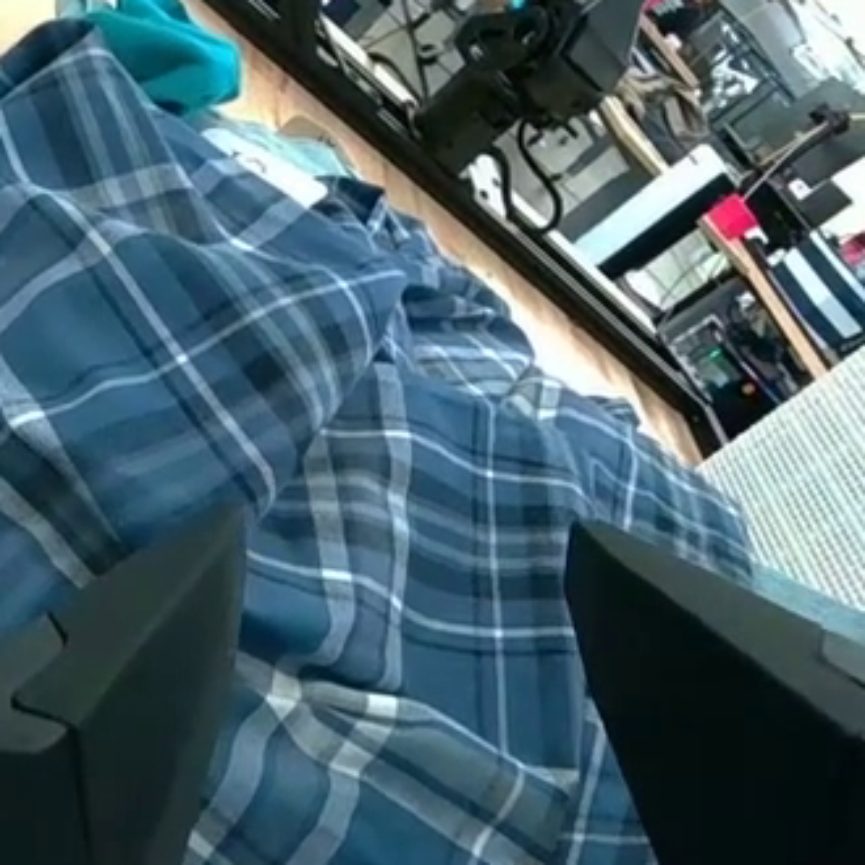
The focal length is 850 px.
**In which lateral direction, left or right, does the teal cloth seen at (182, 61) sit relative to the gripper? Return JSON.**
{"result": "left"}

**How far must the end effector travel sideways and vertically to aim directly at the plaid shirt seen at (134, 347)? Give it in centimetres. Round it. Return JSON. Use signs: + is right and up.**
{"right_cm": -4, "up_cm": 1}

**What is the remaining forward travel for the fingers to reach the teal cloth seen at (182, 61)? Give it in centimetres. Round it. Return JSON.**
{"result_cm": 18}

